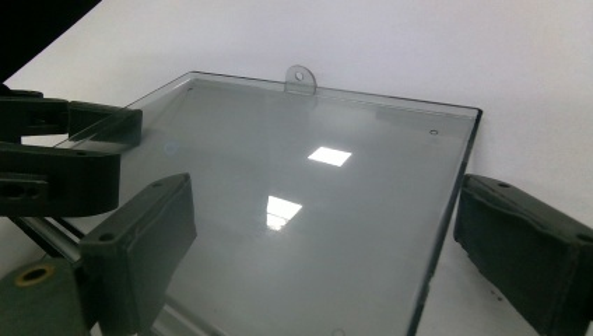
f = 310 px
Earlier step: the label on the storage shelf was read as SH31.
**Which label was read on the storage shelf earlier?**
The storage shelf's label was read as SH31.

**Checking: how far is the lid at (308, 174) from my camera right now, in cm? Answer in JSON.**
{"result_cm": 14.0}

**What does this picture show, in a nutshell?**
It shows a clear, glossy rectangular object on a pale surface, with dark gripper parts around it.

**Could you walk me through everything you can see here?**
A clear, flat, rectangular panel or shallow case with a small rounded tab on its far edge lies on a pale surface. Two bright reflections shine on its glossy top. Dark gripper parts reach in from the left and right sides.

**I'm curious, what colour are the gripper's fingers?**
Dark grey, nearly black

